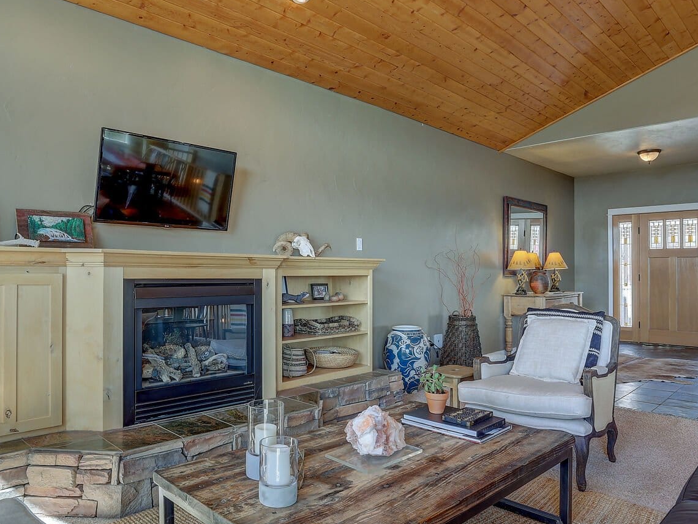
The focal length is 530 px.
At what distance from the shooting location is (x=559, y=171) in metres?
7.74

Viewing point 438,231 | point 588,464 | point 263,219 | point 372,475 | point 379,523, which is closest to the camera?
point 379,523

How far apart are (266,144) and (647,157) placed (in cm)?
461

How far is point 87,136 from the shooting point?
2.93 m

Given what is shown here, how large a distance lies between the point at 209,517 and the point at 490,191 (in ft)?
17.8

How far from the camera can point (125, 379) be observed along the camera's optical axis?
2642 mm

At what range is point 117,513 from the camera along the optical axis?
89.5 inches

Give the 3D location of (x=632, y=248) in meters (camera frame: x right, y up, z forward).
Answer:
(4.01, 0.19, 7.84)

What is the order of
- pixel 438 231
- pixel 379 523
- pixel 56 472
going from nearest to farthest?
pixel 379 523 → pixel 56 472 → pixel 438 231

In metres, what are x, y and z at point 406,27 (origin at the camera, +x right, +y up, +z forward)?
(0.39, 1.62, 3.73)

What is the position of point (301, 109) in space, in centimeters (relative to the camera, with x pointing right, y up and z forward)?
(-38, 118, 411)

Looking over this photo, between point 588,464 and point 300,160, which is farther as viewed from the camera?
point 300,160

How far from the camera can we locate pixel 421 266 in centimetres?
525

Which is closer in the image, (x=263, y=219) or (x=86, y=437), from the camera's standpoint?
(x=86, y=437)

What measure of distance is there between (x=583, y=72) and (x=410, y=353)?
3.03m

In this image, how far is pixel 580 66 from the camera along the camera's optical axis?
492 cm

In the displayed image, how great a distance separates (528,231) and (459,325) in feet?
7.64

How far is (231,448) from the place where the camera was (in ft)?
8.83

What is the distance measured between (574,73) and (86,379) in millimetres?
4755

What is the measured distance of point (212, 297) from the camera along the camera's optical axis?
3.07 metres

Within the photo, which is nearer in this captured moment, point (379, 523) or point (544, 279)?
point (379, 523)

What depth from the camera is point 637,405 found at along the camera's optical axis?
443 centimetres

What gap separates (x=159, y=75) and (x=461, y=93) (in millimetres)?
2729
